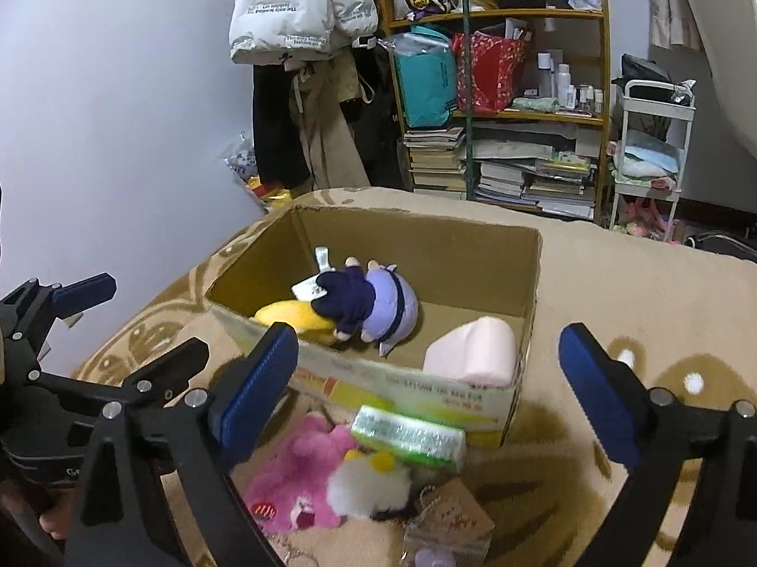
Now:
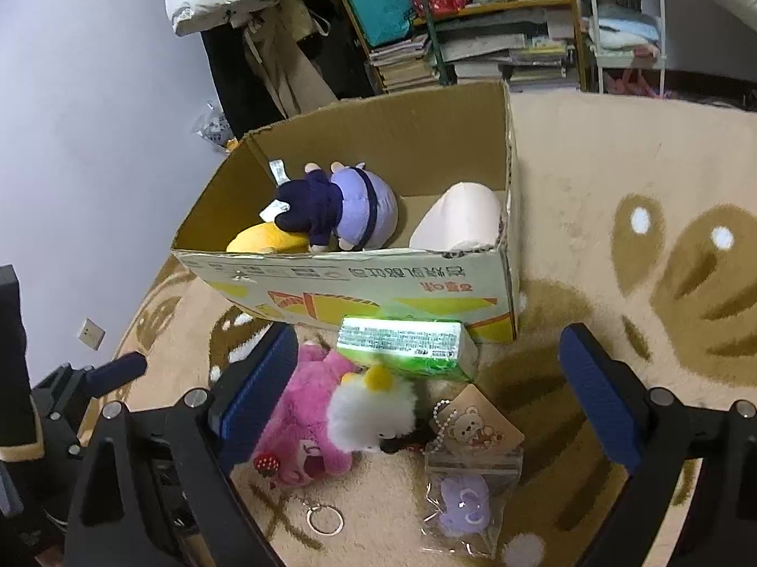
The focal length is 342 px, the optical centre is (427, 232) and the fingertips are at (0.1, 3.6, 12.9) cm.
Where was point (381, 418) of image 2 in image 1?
[380, 495]
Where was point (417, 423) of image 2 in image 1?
[407, 503]
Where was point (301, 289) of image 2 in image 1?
[329, 374]
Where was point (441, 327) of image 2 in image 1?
[447, 431]
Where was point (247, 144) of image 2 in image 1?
[291, 217]
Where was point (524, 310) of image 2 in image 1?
[513, 424]
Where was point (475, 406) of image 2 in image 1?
[457, 495]
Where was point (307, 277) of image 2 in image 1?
[341, 369]
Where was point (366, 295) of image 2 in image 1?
[389, 394]
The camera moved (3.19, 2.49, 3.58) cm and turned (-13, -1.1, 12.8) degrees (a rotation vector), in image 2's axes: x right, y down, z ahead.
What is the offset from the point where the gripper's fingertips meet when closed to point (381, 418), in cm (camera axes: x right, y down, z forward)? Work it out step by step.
In image 1: (380, 495)
Lens distortion: too large to triangulate
Depth: about 16.4 cm
Right of the camera: about -2.5 cm
Down from the camera: about 10.1 cm
Offset = (right, down, depth) - fingertips = (-2.5, 10.1, 16.4) - (0.1, 3.6, 12.9) = (-2.6, 6.5, 3.5) cm
Would closing now pinch that exact spot? no
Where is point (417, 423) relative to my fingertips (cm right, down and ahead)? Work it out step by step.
In image 1: (407, 503)
Lens distortion: too large to triangulate
Depth: about 18.5 cm
Right of the camera: about -0.6 cm
Down from the camera: about 11.7 cm
Offset = (right, down, depth) - fingertips = (-0.6, 11.7, 18.5) - (0.1, 3.6, 12.9) = (-0.7, 8.1, 5.6) cm
Would closing now pinch that exact spot? no
